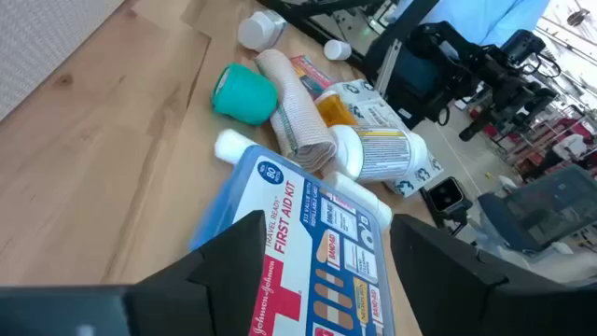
Out of the spot at pixel x=306, y=275 and the spot at pixel x=83, y=24, closest to the camera is the spot at pixel x=306, y=275.
Looking through the camera, the spot at pixel x=251, y=35 is about 47.7 cm away.
The spot at pixel x=167, y=21 is at a depth of 37.0 cm.
Between the spot at pixel x=45, y=268 and the spot at pixel x=263, y=60, the lens is nearest to the spot at pixel x=45, y=268.
A straight line from the spot at pixel x=306, y=275 to the spot at pixel x=251, y=35 would be 41.1 cm long.
The depth of the spot at pixel x=297, y=238 is 20.5 cm.
